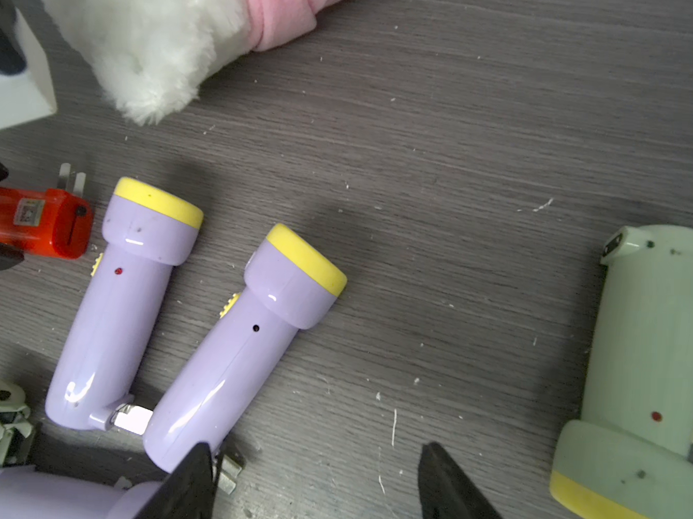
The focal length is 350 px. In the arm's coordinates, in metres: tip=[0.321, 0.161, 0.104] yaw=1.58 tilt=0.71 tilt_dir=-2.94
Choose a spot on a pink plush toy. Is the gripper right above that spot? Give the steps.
Pink plush toy: at (161, 13)
Going straight down, the gripper lands at: (355, 405)
Gap right in the picture ≈ -0.071 m
Gap up in the picture ≈ 0.154 m
Picture right, in the arm's axes = (cos(yaw), sin(yaw)) = (cos(1.58), sin(1.58)) = (-0.009, 1.000)
Picture up, in the arm's axes = (-sin(yaw), cos(yaw)) = (-1.000, -0.009)
Move = gap right × picture right + gap up × picture up = -0.071 × (-0.009, 1.000) + 0.154 × (-1.000, -0.009) = (-0.153, -0.072) m
Goal = tip + move = (0.321, 0.161) + (-0.153, -0.072) = (0.168, 0.089) m
Length of the move = √((-0.153)² + (-0.072)²) = 0.169 m
Lined up (within 0.02 m)? 0.169 ≥ 0.02, so no
